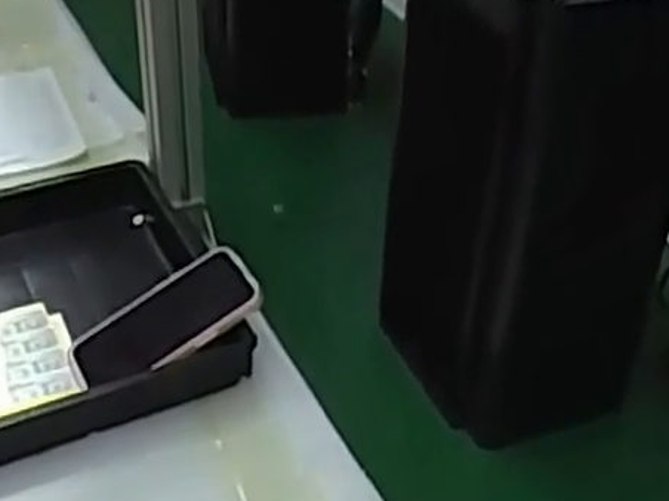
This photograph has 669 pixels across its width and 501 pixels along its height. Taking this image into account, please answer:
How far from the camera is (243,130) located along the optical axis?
1152 millimetres

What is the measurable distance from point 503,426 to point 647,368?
11.8 cm

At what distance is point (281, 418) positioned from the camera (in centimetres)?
74.5

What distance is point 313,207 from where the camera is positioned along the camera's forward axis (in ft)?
3.452

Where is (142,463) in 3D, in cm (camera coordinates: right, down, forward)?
(-13.5, 15.1, 74.8)

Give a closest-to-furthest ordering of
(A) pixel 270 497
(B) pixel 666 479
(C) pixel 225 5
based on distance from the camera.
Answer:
1. (A) pixel 270 497
2. (B) pixel 666 479
3. (C) pixel 225 5

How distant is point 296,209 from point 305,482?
39.4cm

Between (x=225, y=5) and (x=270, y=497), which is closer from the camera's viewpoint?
(x=270, y=497)

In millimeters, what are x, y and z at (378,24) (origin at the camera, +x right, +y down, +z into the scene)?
(47, -242, 1117)

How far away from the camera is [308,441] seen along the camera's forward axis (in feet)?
2.388

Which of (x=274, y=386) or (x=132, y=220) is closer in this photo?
(x=274, y=386)

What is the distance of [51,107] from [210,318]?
0.441 meters

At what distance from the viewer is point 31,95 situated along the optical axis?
1.158 meters

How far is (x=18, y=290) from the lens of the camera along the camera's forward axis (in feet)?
3.103

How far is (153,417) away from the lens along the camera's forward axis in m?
0.783

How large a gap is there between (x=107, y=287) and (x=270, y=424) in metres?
0.296

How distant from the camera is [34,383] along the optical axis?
0.799 meters

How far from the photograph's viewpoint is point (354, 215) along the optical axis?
105.2 centimetres

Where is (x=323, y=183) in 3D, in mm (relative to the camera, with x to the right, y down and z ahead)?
(-11, -66, 1031)

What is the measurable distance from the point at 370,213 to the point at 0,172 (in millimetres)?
366

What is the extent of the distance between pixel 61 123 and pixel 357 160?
1.073 ft

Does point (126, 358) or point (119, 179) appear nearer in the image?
point (126, 358)

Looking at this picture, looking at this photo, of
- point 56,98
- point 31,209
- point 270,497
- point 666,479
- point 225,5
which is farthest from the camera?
point 225,5
